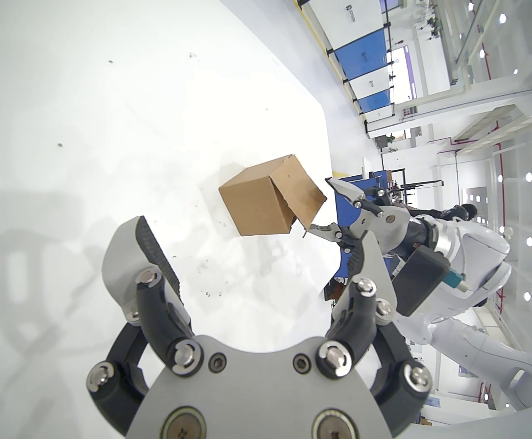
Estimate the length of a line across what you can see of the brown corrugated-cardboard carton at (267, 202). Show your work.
Physical size ≈ 12.4 cm
Opposite edges: (233, 220), (312, 180)
Size in the image = √((312 - 233)² + (220 - 180)²) = 89 px
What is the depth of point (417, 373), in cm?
6.0
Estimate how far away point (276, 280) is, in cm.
37.0
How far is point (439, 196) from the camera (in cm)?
481.6
